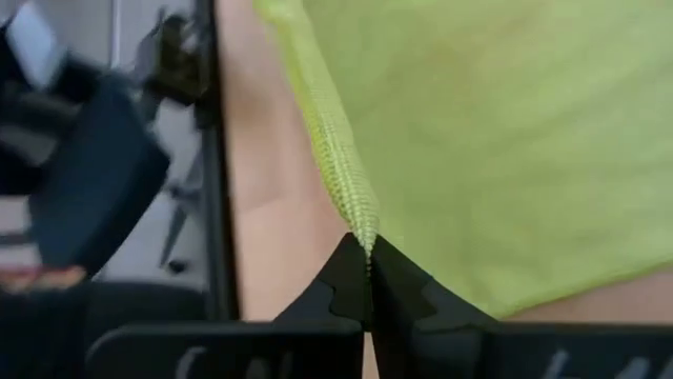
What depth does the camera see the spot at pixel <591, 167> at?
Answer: About 14.6 centimeters.
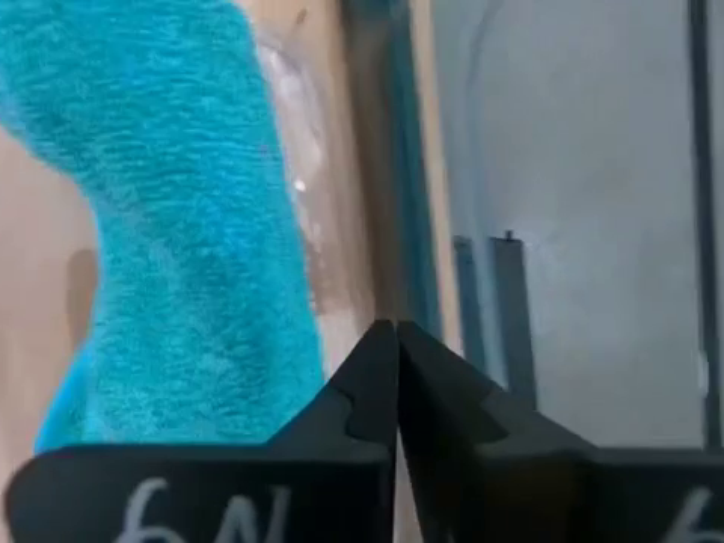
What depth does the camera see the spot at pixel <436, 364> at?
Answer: About 8.7 centimeters.
